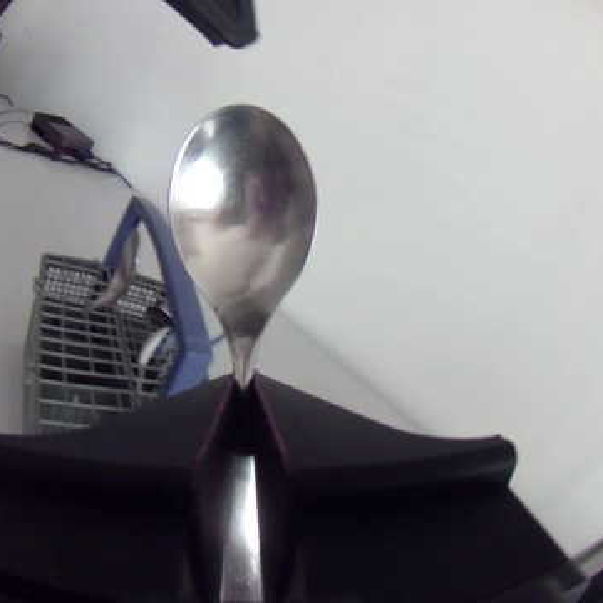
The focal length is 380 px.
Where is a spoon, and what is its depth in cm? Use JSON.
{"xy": [242, 185], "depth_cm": 9.3}
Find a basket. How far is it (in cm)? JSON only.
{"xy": [86, 379], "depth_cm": 25.1}
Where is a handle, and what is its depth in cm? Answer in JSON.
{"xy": [141, 211], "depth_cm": 30.5}
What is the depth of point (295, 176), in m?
0.093
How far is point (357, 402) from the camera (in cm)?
64.6
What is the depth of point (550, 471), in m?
0.530
